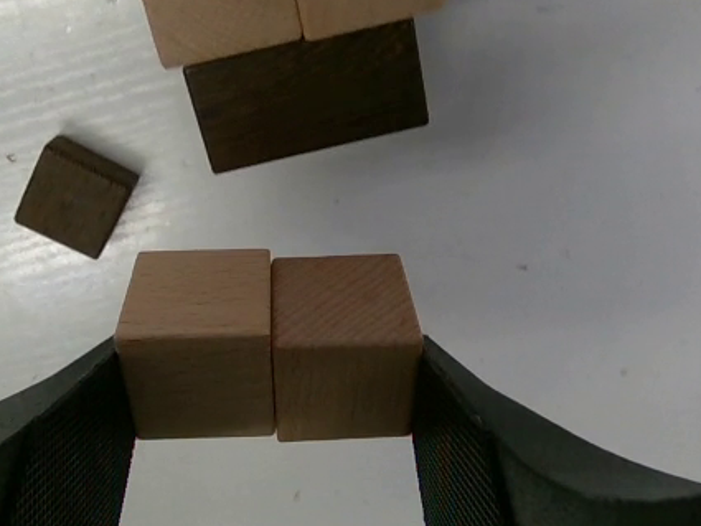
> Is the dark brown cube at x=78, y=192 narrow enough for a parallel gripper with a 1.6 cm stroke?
no
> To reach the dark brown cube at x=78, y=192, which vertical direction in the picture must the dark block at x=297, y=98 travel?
down
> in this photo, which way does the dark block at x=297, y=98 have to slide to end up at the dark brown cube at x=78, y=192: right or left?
left
